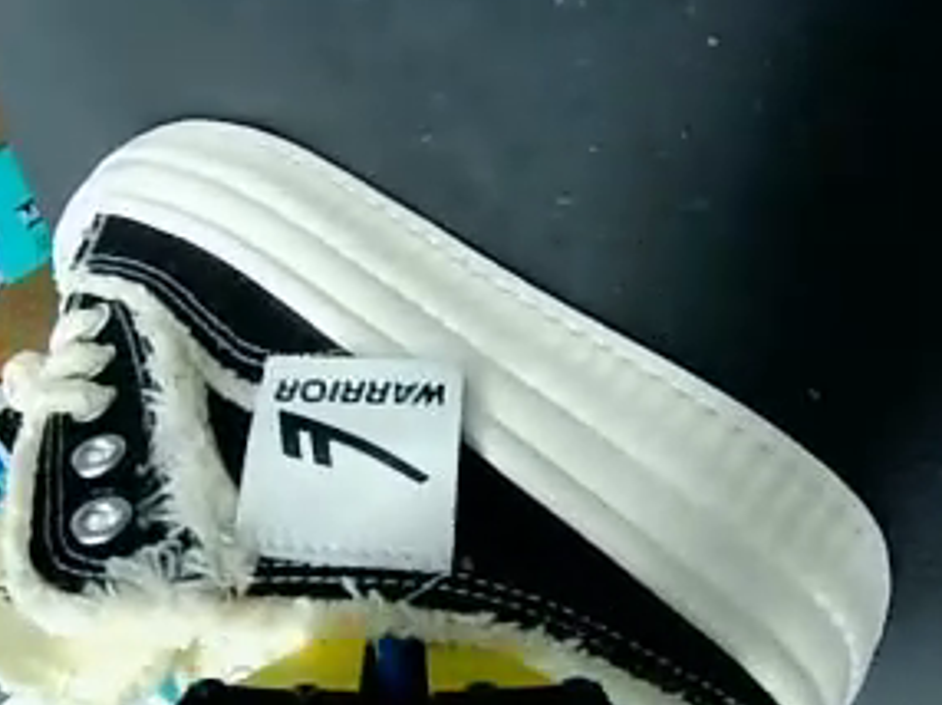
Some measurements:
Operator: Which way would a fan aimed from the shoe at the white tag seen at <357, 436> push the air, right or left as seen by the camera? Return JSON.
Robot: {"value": "left"}
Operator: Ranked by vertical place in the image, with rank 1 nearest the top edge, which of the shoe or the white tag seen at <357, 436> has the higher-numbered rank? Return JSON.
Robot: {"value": "the shoe"}
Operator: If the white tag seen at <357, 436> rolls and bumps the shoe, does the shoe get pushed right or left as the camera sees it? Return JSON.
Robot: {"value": "right"}
